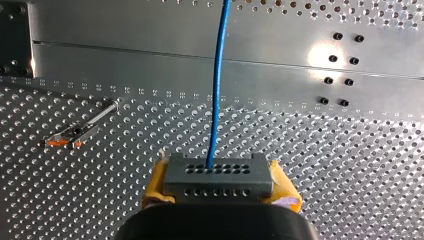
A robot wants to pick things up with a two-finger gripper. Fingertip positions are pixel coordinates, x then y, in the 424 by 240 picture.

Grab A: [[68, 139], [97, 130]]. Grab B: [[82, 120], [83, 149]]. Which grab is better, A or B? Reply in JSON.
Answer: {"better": "B", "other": "finger_hits_object"}

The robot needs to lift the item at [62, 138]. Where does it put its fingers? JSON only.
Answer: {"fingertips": [[70, 116], [73, 152]]}

